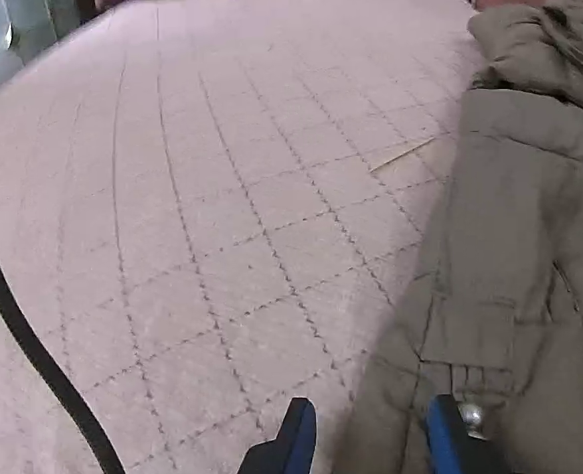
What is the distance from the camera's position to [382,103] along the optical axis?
0.828ft

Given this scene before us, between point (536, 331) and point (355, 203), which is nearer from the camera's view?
point (536, 331)

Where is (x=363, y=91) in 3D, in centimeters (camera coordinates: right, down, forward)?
(4.5, -10.0, 26.4)

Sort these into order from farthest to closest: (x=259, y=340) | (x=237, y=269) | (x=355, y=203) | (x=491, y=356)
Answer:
1. (x=355, y=203)
2. (x=237, y=269)
3. (x=259, y=340)
4. (x=491, y=356)

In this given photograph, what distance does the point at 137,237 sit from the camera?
0.181m

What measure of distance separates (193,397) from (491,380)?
0.315ft

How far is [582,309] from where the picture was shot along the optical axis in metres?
0.113

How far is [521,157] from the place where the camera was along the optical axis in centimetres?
14.9

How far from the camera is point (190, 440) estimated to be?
11.8cm

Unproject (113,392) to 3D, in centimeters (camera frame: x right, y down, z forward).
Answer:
(-6.7, 5.2, 13.1)

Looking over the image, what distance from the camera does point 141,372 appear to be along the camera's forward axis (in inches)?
5.34

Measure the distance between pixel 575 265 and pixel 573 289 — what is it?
12mm

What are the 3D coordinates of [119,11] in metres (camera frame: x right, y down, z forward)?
(-0.269, -0.340, 0.505)

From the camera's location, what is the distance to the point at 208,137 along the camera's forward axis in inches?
9.15

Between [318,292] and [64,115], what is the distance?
271mm

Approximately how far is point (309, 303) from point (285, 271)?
1.8cm

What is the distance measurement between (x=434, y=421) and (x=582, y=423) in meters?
0.044

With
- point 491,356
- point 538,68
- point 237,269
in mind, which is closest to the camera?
point 491,356

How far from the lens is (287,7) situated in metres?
0.412

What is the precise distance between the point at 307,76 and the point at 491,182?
0.183 meters

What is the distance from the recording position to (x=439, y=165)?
0.208m

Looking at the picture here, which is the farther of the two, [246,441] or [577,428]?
[246,441]

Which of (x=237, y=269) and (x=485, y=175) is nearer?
(x=485, y=175)
